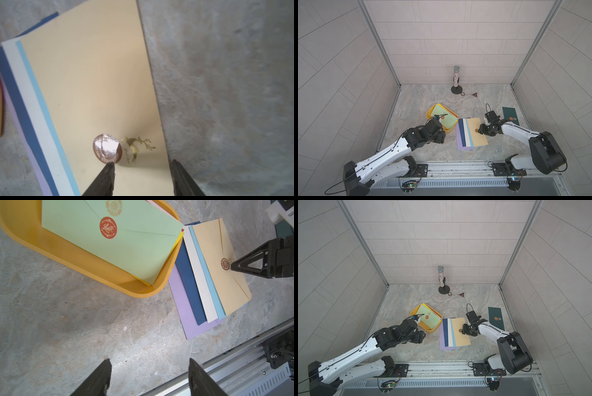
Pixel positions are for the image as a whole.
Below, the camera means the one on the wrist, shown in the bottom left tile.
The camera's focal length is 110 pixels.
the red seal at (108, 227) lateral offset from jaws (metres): left 0.071
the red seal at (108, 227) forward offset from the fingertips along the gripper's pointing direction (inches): 6.3
